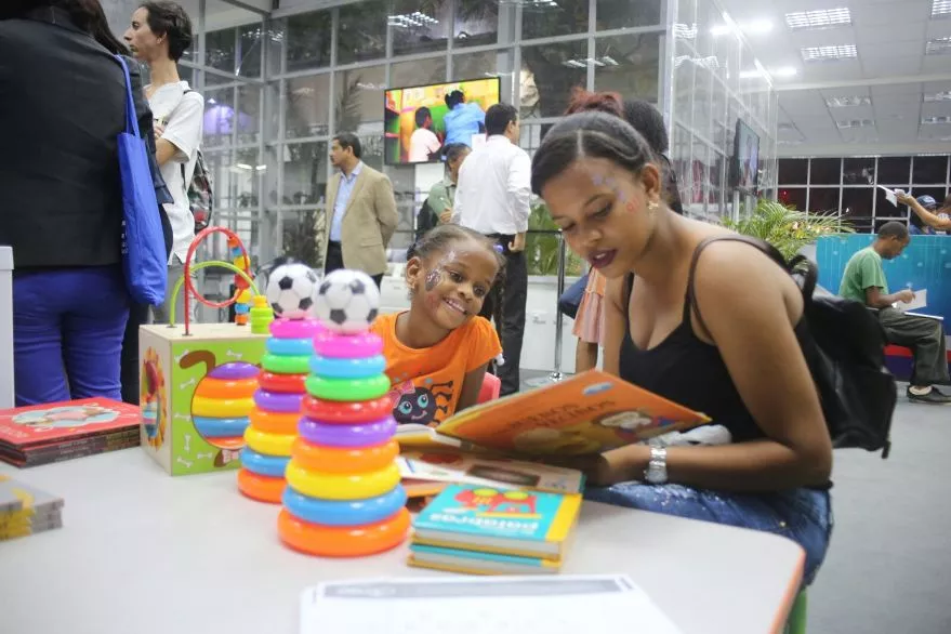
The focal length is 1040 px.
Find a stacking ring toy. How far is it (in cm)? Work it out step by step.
Position in the image: (343, 536)
Opposite edges: (280, 536), (405, 535)
Apparent span = √((405 - 280)² + (536 - 535)²) = 125 px
True span ≈ 15.9 cm
Distance from the camera = focal length · true span / apparent span = 1040 · 15.9 / 125 = 132.3 cm
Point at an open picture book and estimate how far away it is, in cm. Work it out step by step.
Position in the image: (556, 420)
Opposite edges: (396, 437), (705, 415)
Apparent span = √((705 - 396)² + (437 - 415)²) = 310 px
True span ≈ 44.0 cm
Distance from the camera = focal length · true span / apparent span = 1040 · 44.0 / 310 = 147.6 cm
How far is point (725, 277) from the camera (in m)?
1.649
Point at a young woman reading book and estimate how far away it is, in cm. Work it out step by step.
Position in the image: (691, 343)
Opposite edges: (578, 116), (808, 580)
Apparent span = √((808 - 578)² + (580 - 116)²) = 518 px
True span ≈ 85.2 cm
Distance from the camera = focal length · true span / apparent span = 1040 · 85.2 / 518 = 171.1 cm
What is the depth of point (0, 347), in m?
2.104
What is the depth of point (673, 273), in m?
1.811
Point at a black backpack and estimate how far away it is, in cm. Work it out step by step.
Position in the image: (837, 357)
Opposite edges: (747, 236), (889, 450)
Apparent span = √((889 - 747)² + (450 - 236)²) = 257 px
True span ≈ 43.9 cm
Distance from the camera = focal length · true span / apparent span = 1040 · 43.9 / 257 = 177.6 cm
